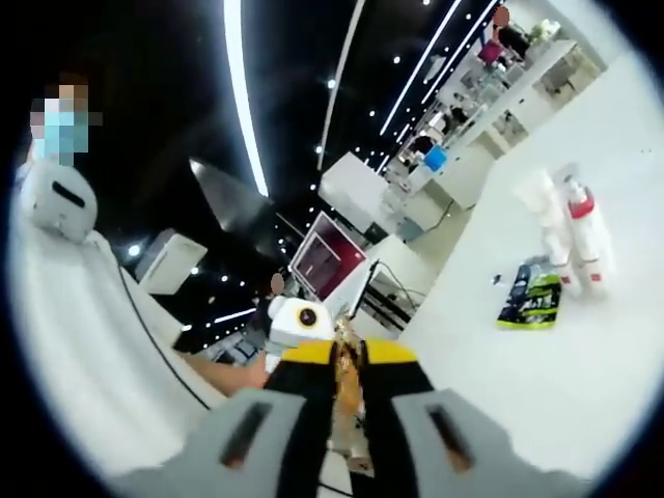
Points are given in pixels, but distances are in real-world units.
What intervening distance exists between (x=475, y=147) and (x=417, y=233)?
237.5cm

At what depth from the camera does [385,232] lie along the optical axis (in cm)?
476.8

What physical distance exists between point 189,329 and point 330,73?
19.480 ft

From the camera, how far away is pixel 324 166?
4.862m

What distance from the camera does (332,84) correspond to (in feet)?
7.956

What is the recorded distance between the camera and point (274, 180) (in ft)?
12.221

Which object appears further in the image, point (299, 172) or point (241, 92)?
point (299, 172)

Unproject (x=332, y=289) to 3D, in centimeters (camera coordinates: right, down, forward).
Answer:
(-5.8, 18.6, 85.4)

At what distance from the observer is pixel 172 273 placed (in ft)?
6.984

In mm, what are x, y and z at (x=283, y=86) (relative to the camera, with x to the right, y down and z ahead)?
(-812, -2007, 2167)

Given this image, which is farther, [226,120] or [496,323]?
[226,120]

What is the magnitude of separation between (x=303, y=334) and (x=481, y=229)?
0.613 meters

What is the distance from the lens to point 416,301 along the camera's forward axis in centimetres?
209.0

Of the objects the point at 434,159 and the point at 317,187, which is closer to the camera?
the point at 434,159

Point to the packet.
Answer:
[534,299]

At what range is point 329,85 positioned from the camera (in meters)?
2.451

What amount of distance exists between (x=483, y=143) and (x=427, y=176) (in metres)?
1.050

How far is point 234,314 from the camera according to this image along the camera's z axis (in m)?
4.592
